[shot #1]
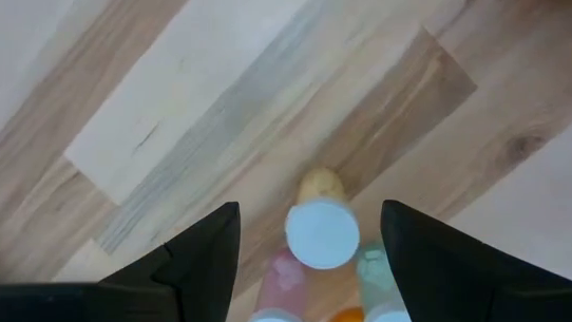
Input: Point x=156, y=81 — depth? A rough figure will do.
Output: 0.18 m
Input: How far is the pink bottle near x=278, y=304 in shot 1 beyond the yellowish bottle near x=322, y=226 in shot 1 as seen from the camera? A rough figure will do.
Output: 0.02 m
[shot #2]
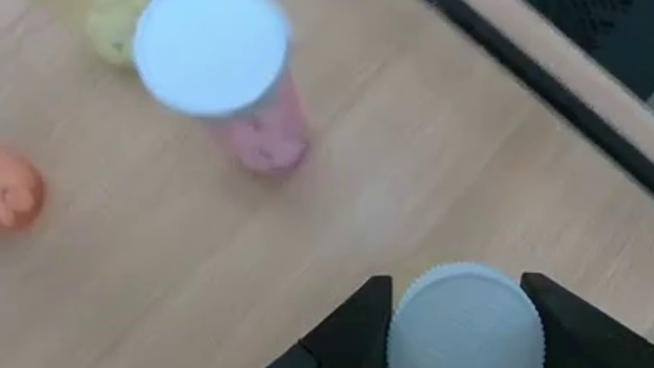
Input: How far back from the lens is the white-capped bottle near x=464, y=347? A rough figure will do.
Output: 0.08 m
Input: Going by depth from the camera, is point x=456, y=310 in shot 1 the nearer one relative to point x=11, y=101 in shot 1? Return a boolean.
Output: True
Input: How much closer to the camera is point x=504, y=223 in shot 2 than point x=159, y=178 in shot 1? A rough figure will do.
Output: 0.04 m
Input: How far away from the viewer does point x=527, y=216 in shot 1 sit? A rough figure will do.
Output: 0.18 m
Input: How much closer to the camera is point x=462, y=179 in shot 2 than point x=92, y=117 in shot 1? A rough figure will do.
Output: 0.03 m
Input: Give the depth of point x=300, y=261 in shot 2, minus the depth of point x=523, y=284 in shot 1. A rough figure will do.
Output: 0.09 m
